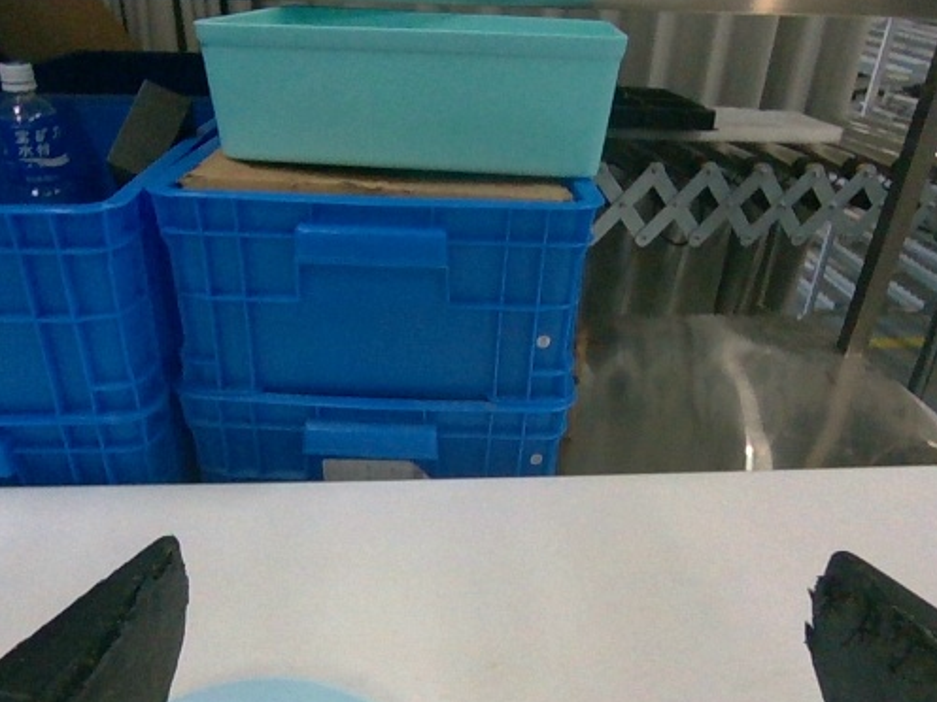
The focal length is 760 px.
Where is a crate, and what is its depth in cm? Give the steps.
Pixel: (254, 436)
Edge pixels: (194, 434), (558, 445)
Apparent span = √((558 − 194)² + (445 − 434)²) = 364 px
Real span ≈ 29.4 cm
Distance from the camera = focal length × real span ÷ apparent span = 760 × 29.4 ÷ 364 = 61.4 cm
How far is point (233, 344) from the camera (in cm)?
57.0
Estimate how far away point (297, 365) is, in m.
0.580
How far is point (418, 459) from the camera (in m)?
0.609
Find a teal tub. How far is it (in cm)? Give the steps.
Pixel: (497, 95)
Edge pixels: (209, 79), (611, 100)
Apparent span = √((611 − 209)² + (100 − 79)²) = 403 px
Real span ≈ 29.8 cm
Distance from the camera = focal length × real span ÷ apparent span = 760 × 29.8 ÷ 403 = 56.2 cm
